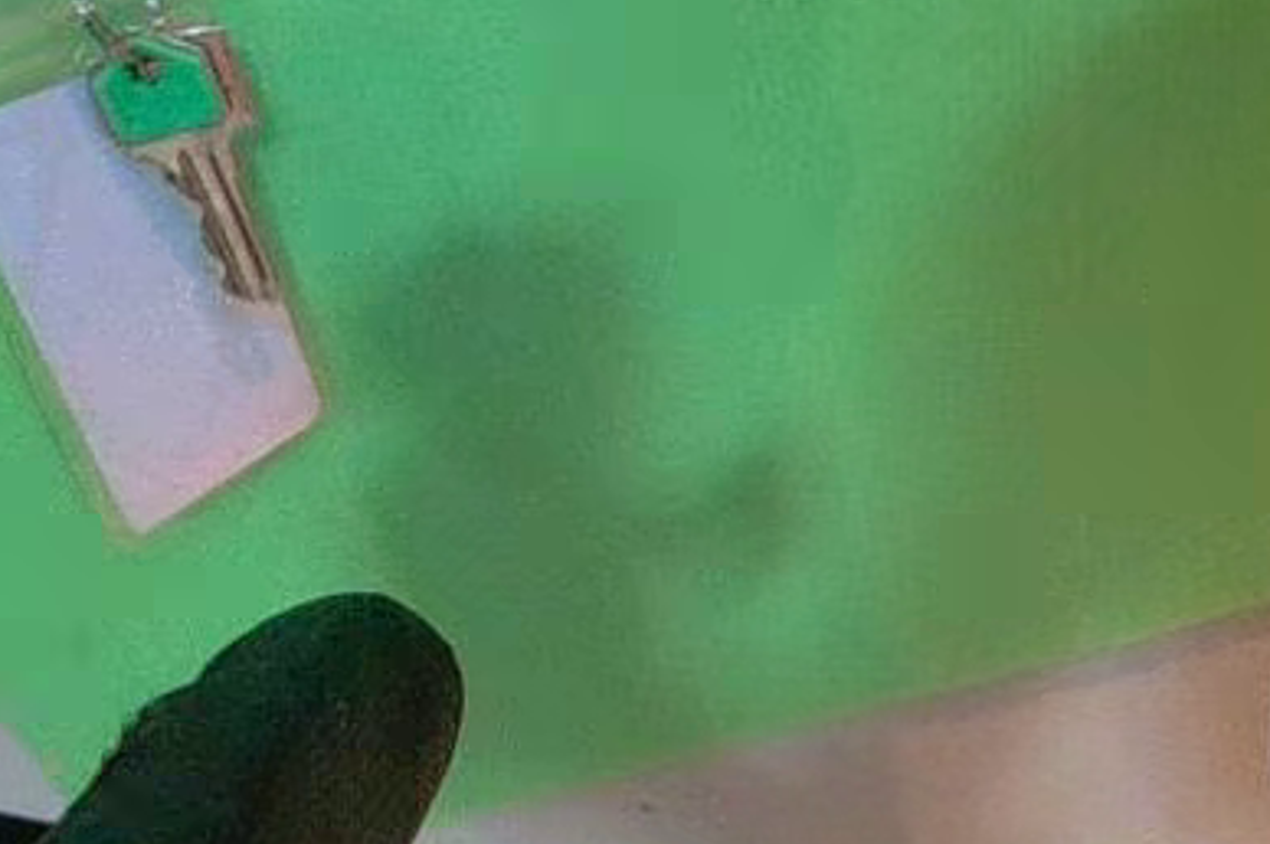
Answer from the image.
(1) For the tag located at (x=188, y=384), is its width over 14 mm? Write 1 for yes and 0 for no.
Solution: 1
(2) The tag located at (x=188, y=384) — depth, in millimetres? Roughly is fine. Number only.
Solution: 249
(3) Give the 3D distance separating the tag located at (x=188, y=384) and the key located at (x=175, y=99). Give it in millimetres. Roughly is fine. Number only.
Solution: 52
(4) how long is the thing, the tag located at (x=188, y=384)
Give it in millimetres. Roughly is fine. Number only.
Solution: 76
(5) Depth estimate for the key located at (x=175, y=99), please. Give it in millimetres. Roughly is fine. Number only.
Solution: 227
